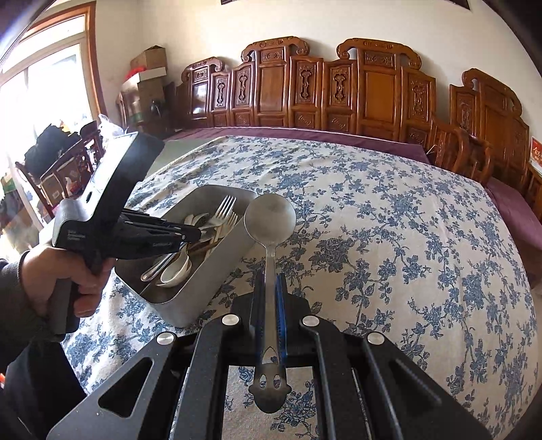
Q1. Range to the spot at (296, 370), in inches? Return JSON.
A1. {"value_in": 6.3}

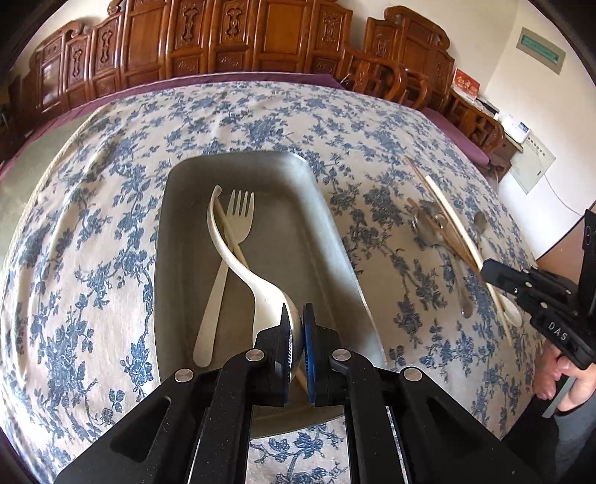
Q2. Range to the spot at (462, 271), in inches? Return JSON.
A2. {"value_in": 9.2}

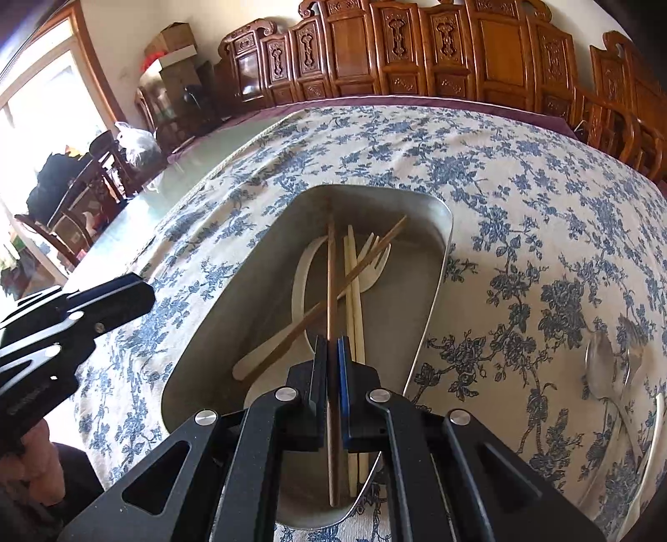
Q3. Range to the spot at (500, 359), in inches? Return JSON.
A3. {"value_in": 5.4}

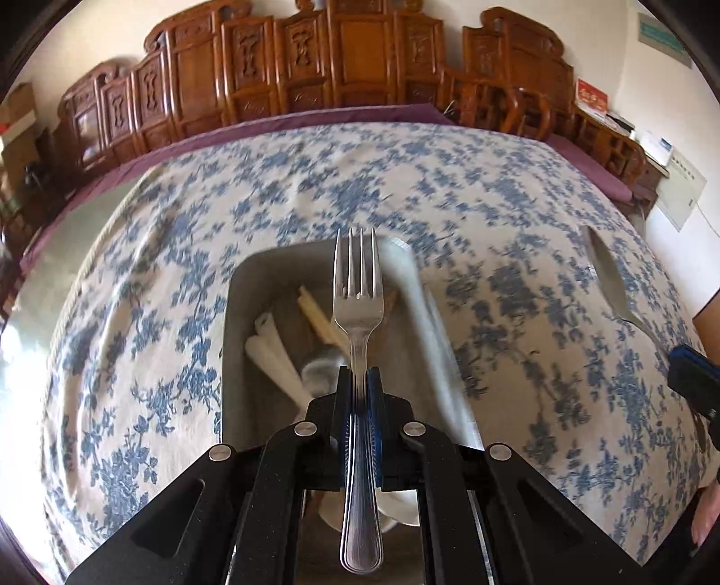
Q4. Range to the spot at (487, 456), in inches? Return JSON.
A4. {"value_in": 2.5}

